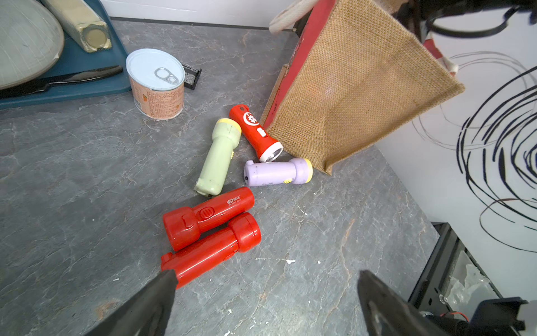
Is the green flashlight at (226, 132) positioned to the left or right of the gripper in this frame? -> Easy: left.
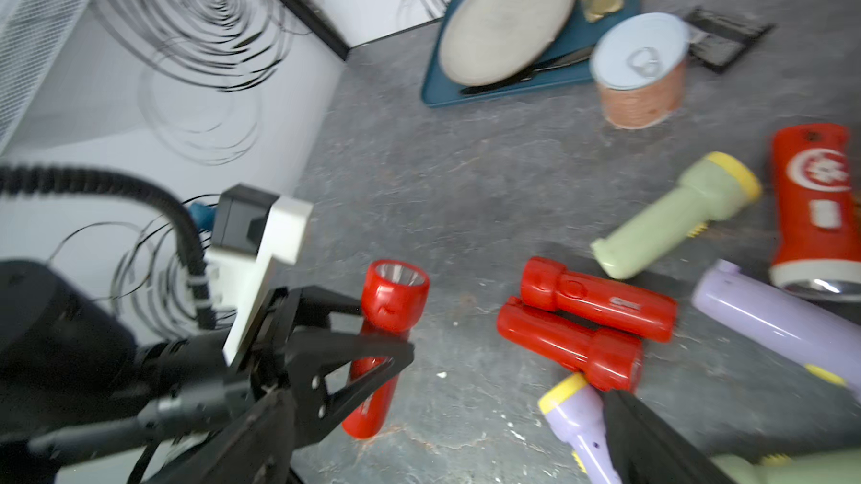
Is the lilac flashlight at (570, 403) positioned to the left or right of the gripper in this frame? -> Easy: right.
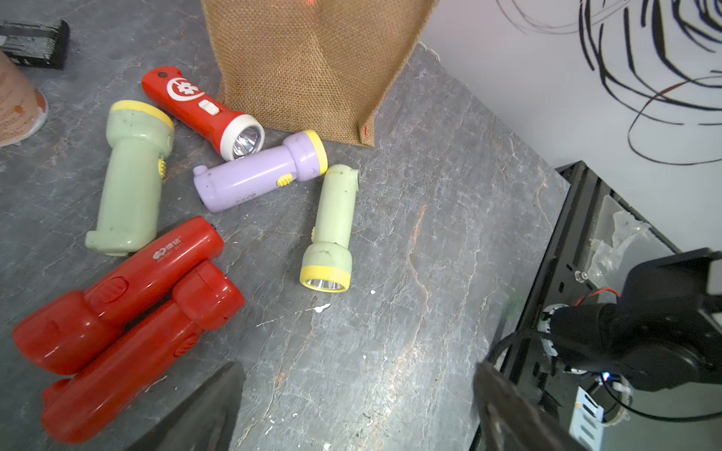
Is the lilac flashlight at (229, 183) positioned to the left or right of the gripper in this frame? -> Easy: left.
